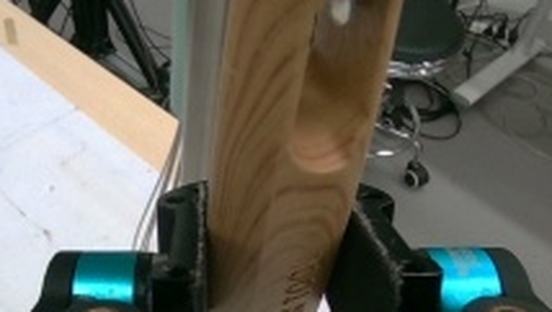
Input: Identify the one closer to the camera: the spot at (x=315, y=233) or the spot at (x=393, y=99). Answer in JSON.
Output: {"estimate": "spot at (x=315, y=233)"}
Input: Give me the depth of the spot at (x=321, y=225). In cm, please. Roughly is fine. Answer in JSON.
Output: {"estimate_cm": 9}
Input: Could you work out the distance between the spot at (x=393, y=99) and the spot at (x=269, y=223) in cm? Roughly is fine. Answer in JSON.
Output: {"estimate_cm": 160}
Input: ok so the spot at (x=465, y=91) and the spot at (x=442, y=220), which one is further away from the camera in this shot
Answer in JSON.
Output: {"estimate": "spot at (x=465, y=91)"}
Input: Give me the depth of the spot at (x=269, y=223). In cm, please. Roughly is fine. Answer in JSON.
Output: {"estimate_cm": 9}
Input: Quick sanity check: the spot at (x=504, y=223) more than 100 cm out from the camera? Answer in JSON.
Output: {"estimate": true}
